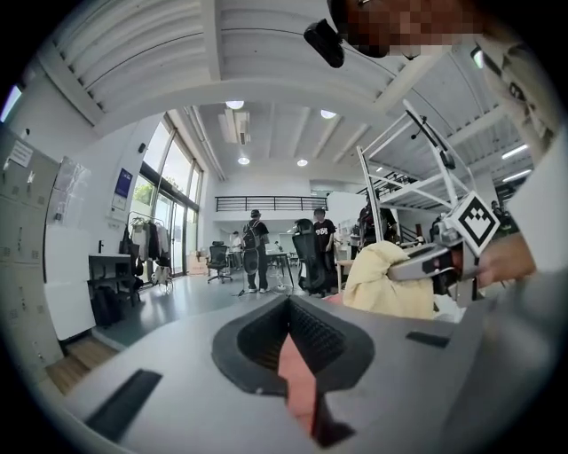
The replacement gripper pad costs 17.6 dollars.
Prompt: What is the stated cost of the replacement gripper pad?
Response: The replacement gripper pad costs 17.6 dollars.

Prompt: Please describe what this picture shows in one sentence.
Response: The picture shows a fisheye view from a gripper in a bright, high-ceilinged workspace, with a person holding another device beside a pale yellow fabric item and several people in the background.

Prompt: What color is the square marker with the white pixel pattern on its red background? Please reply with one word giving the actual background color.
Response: Black

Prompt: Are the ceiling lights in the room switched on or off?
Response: Switched on

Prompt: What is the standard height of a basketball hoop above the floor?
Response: A standard basketball hoop is 10 feet, or about 3.05 meters, above the floor.

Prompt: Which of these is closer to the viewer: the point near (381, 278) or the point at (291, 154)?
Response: point near (381, 278)

